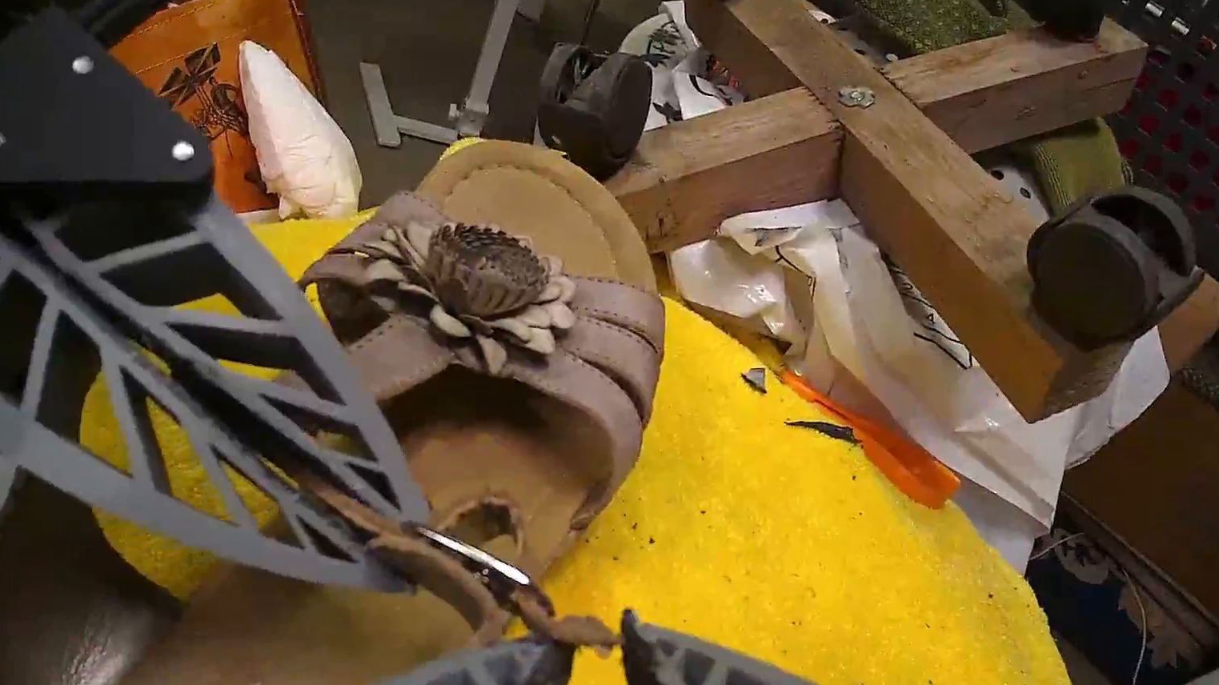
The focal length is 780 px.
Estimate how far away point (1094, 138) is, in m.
0.401
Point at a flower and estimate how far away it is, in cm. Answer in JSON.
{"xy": [494, 295], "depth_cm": 19.1}
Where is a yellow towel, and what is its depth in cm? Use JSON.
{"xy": [750, 532], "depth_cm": 25.7}
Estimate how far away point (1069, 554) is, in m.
1.666
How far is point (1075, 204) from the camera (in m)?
0.239
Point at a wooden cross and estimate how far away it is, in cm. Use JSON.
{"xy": [892, 158], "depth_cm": 32.2}
